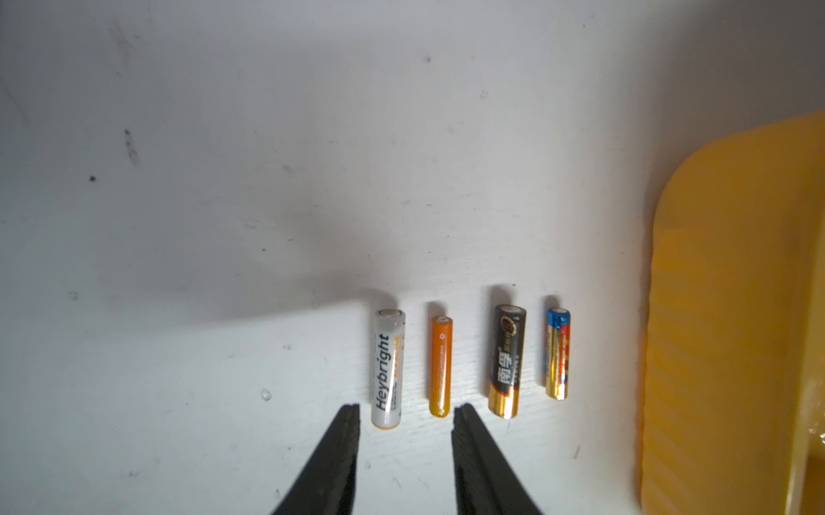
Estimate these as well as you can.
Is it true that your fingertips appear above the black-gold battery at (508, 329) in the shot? No
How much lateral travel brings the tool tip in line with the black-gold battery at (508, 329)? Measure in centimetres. Right by 4.5 centimetres
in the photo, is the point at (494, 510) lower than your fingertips Yes
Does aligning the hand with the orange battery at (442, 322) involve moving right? Yes
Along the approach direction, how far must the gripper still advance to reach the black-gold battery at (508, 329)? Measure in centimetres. 4.0 centimetres
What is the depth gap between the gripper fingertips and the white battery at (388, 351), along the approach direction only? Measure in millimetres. 30 millimetres
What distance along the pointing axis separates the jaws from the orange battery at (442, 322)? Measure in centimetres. 4.2 centimetres
